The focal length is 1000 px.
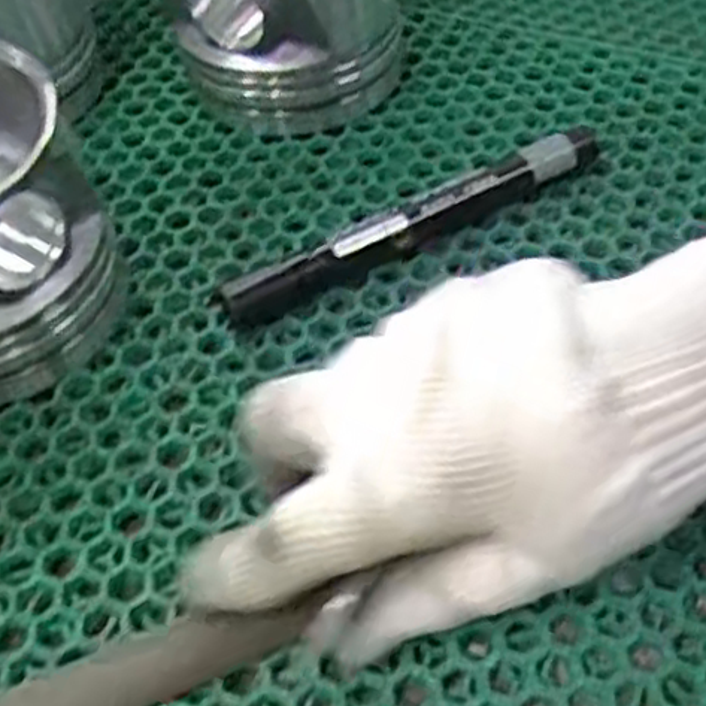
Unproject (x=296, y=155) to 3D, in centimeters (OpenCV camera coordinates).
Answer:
(-2.0, -7.4, 38.7)

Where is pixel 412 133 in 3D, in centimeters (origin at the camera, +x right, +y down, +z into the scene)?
(2.4, -8.4, 38.7)

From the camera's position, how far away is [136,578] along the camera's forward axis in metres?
0.279

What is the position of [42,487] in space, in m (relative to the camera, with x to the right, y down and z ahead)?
(-0.089, 0.039, 0.303)

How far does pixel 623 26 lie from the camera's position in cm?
42.6

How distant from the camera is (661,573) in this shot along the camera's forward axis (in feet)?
0.860

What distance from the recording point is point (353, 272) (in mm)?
334

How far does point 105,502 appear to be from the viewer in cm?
29.7

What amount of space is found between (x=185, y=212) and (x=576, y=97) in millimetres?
159

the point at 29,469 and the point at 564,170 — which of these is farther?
the point at 564,170

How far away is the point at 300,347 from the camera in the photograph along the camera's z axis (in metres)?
0.324

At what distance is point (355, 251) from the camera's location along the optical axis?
1.087 ft

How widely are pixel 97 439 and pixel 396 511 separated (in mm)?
120

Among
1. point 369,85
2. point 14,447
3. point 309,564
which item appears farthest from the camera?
point 369,85

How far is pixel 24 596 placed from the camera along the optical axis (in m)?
0.280

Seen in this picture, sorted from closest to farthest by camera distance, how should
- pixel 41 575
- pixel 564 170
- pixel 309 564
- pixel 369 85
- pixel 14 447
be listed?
pixel 309 564, pixel 41 575, pixel 14 447, pixel 564 170, pixel 369 85

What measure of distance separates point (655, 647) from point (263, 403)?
0.118 m

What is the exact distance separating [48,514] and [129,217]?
123mm

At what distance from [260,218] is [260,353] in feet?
0.206

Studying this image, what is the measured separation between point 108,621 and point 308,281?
0.123m

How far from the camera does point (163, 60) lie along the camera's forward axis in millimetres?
433

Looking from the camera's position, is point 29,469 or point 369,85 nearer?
point 29,469

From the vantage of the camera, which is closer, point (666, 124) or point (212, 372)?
point (212, 372)
